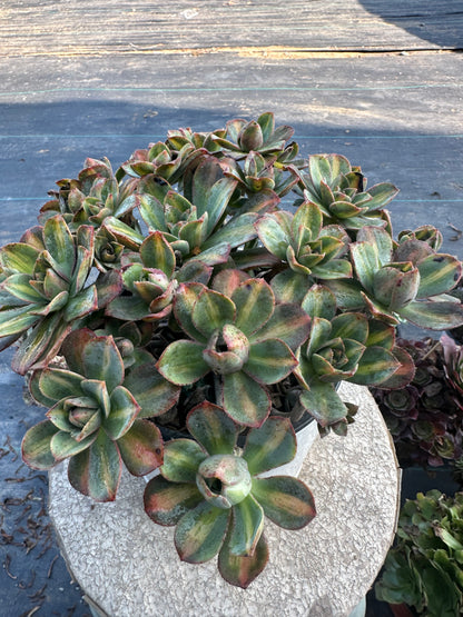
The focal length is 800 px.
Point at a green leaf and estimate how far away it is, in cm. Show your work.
Pixel: (97, 470)
Opposite edges: (91, 497), (104, 433)
Span in the image = sqrt((104 - 91)**2 + (497 - 433)**2) = 65 px
True span ~ 3.5 cm
Distance from the camera = focal length * true span / span in the image = 800 * 3.5 / 65 = 43.1 cm
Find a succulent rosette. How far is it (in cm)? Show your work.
Pixel: (227, 491)
Opposite edges: (227, 416), (227, 580)
Span in the image = 580 - 416 = 164 px
True span ~ 9.1 cm
Distance from the camera = focal length * true span / span in the image = 800 * 9.1 / 164 = 44.4 cm
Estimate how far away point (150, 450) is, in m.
0.420
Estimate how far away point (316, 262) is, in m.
0.455
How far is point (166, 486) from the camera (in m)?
0.444
